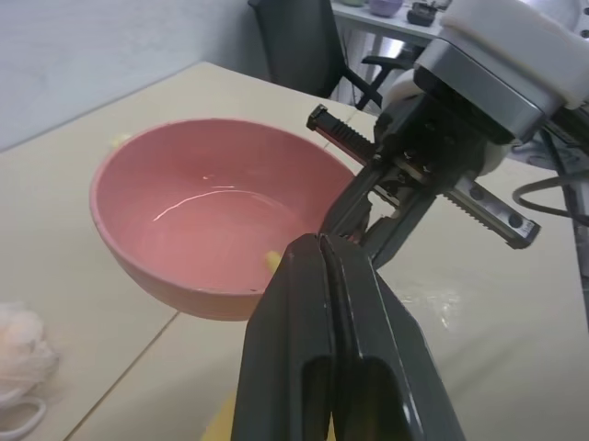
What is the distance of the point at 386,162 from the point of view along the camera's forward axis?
154 millimetres

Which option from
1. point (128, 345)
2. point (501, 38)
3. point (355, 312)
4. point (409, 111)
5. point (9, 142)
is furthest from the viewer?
point (9, 142)

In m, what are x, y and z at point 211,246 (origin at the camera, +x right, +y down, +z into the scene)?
(-0.047, 0.014, 0.203)

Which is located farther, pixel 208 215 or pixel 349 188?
pixel 208 215

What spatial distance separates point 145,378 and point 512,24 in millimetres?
335

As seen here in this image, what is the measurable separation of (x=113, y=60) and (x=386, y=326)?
2.292 feet

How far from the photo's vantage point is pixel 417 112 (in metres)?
0.14

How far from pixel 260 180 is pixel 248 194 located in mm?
12

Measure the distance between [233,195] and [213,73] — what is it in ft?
2.28

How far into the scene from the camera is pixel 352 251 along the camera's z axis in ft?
0.25

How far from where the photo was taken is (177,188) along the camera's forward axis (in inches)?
8.47

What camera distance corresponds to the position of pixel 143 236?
0.632 ft

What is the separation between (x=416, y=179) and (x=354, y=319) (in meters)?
0.11

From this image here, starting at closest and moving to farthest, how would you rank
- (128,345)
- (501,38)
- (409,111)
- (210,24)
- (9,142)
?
(501,38)
(409,111)
(128,345)
(9,142)
(210,24)

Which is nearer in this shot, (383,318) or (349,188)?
(383,318)

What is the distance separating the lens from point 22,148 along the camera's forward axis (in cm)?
54.3

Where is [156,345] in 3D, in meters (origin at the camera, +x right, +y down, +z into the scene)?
(-0.125, 0.114, 0.327)

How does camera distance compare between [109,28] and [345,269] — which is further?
[109,28]

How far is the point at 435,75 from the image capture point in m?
0.12

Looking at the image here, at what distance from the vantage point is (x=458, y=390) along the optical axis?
320 millimetres

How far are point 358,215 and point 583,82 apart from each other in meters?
0.08

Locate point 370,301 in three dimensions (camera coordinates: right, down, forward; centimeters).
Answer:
(1.4, 1.4, 6.5)

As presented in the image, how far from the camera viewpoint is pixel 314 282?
0.227 ft
